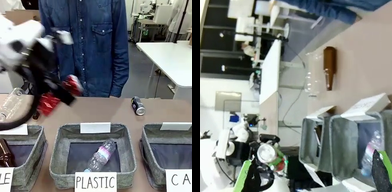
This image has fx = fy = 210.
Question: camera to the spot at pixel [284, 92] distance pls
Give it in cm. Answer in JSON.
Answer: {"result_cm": 233}

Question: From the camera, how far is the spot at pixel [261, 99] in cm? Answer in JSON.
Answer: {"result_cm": 278}

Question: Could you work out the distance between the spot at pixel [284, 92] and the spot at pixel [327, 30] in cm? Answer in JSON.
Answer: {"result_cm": 127}

